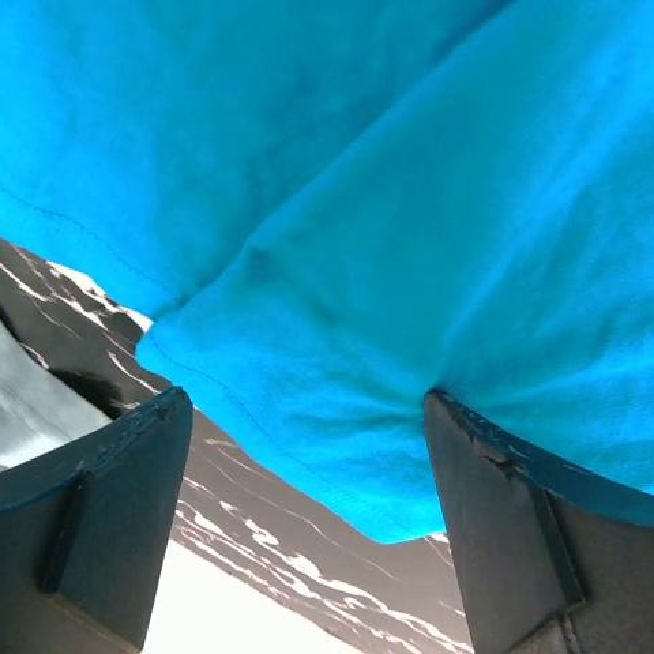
Is the gripper currently to the right of the cloth @ <364, 205>, so that it must move left?
no
What distance along the pointing axis separates the jaws from the cloth @ <364, 205>? Reply in plain English.
0.4in along the approach axis.
